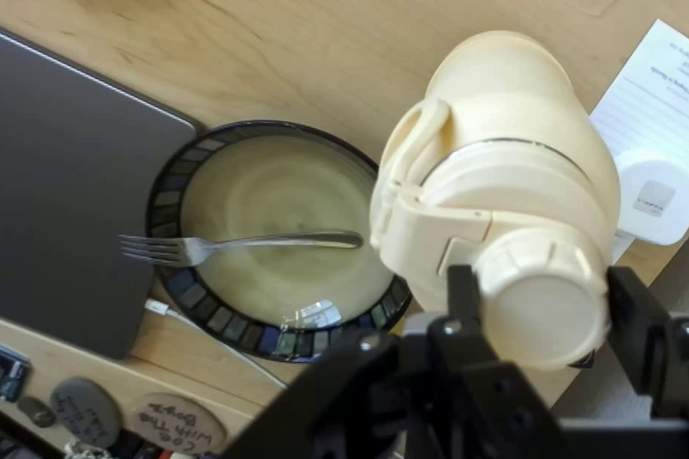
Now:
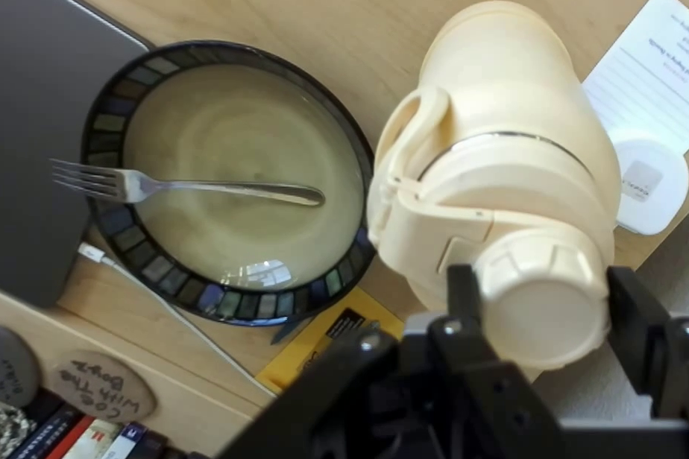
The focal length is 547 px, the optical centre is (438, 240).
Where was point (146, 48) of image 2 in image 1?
[194, 127]
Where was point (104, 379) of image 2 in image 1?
[178, 417]
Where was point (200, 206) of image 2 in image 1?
[252, 260]
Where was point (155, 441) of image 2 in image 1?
out of view
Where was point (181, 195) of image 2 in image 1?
[235, 252]
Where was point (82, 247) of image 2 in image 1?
[148, 303]
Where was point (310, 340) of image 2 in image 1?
hidden
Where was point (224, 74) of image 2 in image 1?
[263, 142]
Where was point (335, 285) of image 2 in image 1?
[380, 318]
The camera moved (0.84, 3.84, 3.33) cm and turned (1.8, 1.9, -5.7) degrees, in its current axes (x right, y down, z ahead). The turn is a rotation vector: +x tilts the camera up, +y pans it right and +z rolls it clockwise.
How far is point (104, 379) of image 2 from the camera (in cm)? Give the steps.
Same point in image 1: (178, 417)
Lens distortion: small
With the camera's turn undone = (178, 417) rotated by (-1.8, -1.9, 5.7) degrees = (135, 411)
Shift in y = 411 - 379 = 32 px
Pixels from centre = 411 - 240 = 171 px
Depth = (focal length · move down - pixels from centre · move ahead) / shift = (547 · 3.84 - 171 · 3.33) / 32 = (2100.48 - 569.43) / 32 = 1531.05 / 32 = 47.8 cm
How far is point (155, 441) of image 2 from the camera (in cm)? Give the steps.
Same point in image 1: out of view, so can't triangulate
Depth ≈ 50.2 cm
